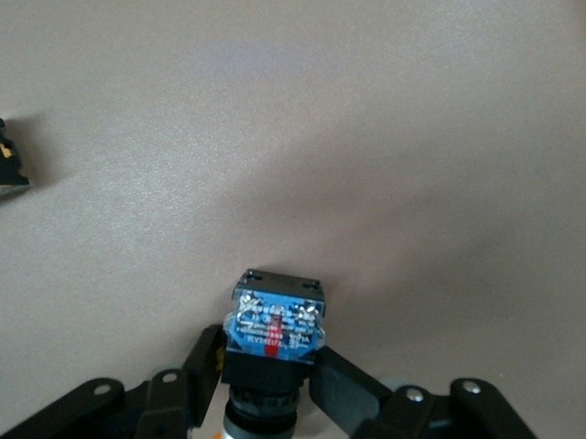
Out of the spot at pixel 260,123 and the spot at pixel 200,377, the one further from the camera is the spot at pixel 260,123.
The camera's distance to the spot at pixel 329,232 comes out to 0.152 m.
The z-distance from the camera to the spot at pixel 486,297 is 0.154 m.
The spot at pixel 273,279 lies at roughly 0.146 m from the camera.
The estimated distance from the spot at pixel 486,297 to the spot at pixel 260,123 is 0.124 m.
